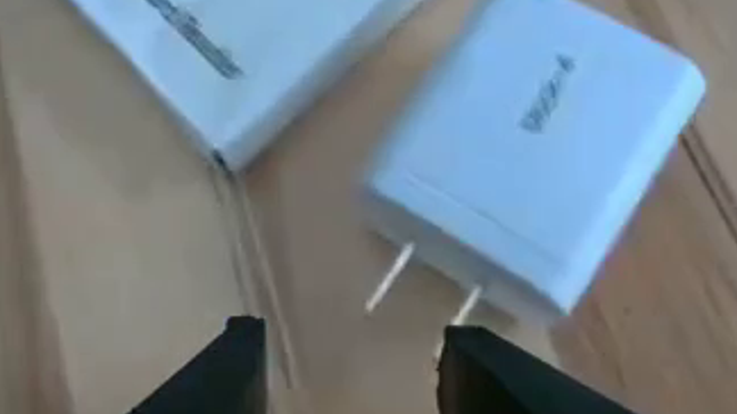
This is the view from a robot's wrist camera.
1. Are my finger tips less than 0.027 metres off from the charger at (x=537, y=114)?
No
